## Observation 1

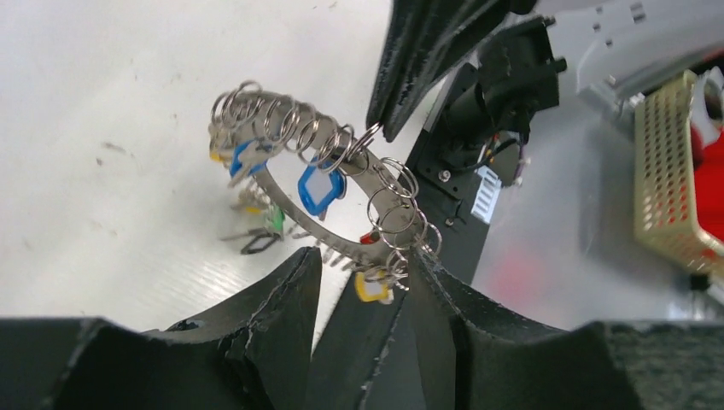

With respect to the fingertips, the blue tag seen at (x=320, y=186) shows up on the left side of the frame.
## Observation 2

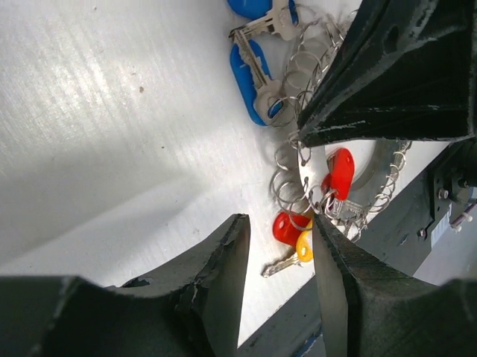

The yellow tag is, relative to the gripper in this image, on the right.
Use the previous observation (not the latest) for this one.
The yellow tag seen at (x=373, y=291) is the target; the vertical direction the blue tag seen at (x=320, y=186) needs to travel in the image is down.
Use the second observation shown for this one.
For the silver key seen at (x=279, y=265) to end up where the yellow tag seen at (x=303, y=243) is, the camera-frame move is 1.6 cm right, 1.6 cm up and 0.0 cm back.
